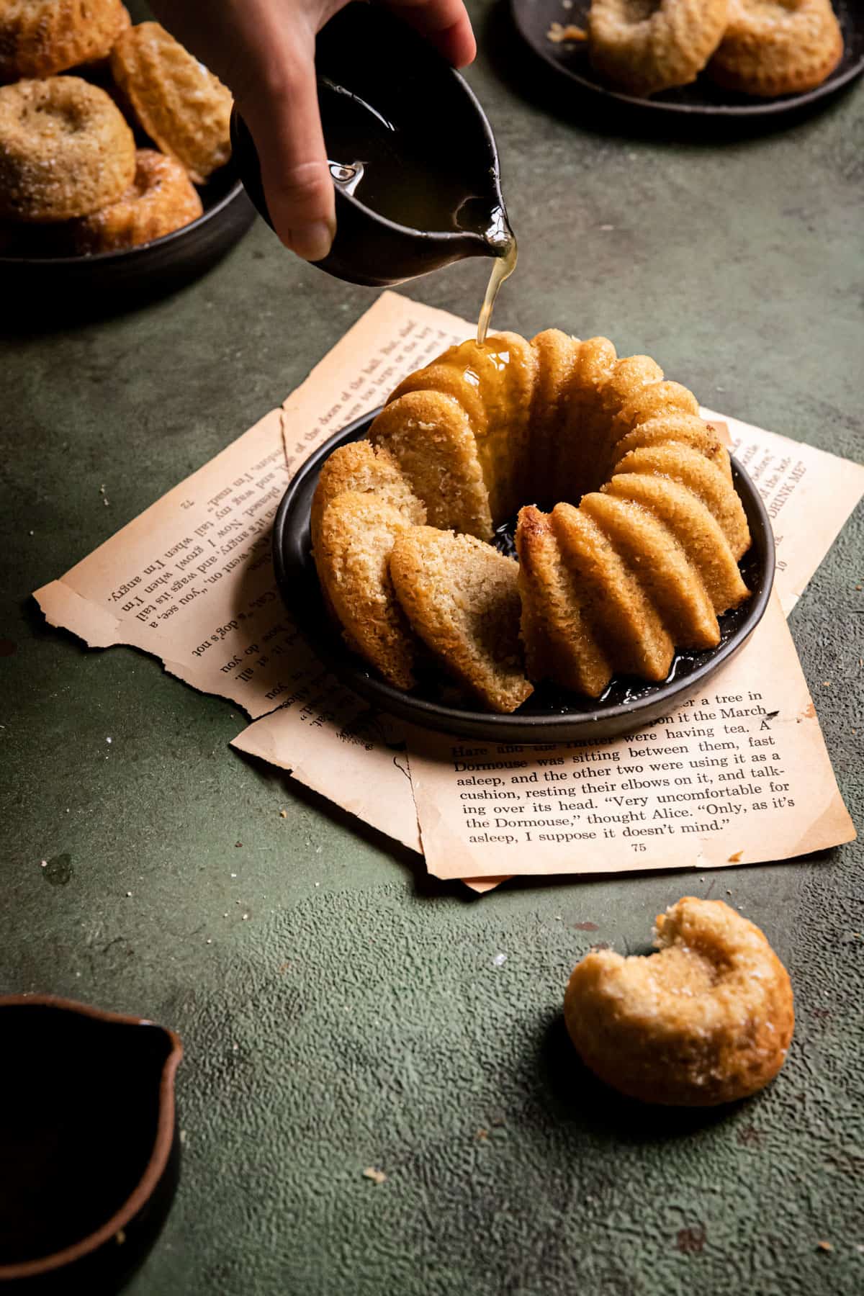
Question: farther from camera: the dark shallow dish at column 546, row 701 or the bitten cake piece at column 685, row 1010?
Answer: the dark shallow dish

Question: Estimate the real-world distance between the mini bundt cake at column 569, row 555 and pixel column 840, row 1081. [centimeters]
Answer: 15.4 cm

Question: Along the viewing direction, how far away is the mini bundt cake at column 569, row 555? [centimeters]
Answer: 45.8 cm

Question: Is the cake slice at column 367, row 579 less than 90 cm away from where the picture was taken? Write 1 for yes and 0 for no.
Answer: 1

Question: How far back from the lens is pixel column 840, row 1081? [centimeters]
Answer: 41.5 cm

